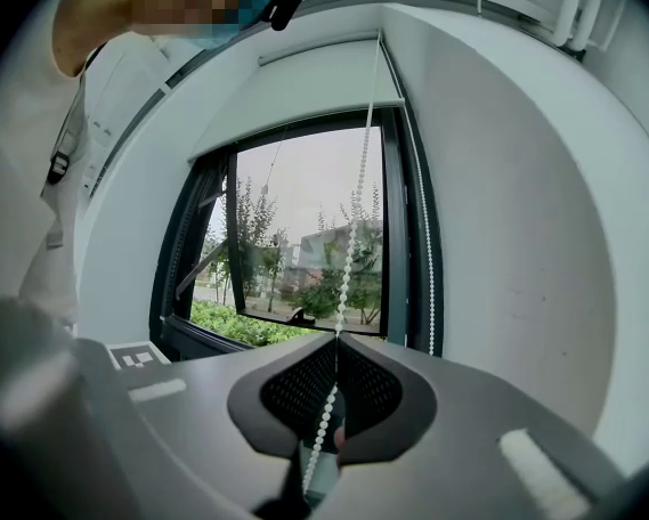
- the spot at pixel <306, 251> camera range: 0.627 metres.
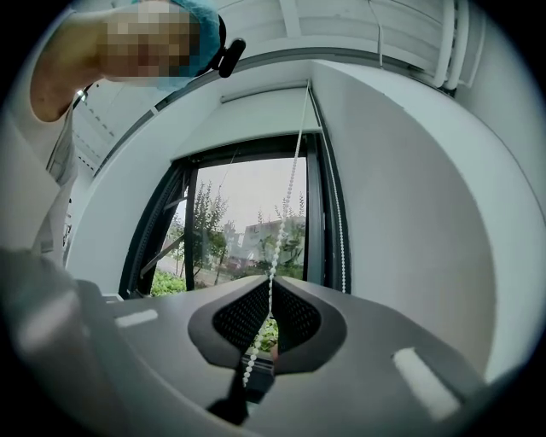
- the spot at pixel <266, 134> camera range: 0.435 metres.
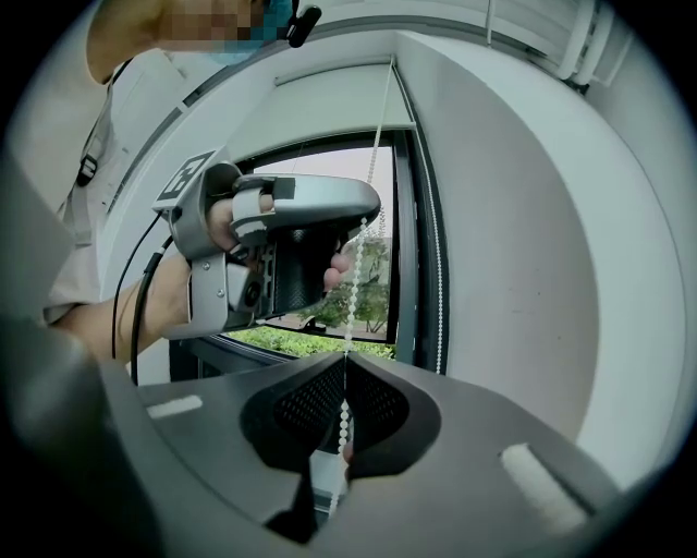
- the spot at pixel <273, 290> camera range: 0.128 metres.
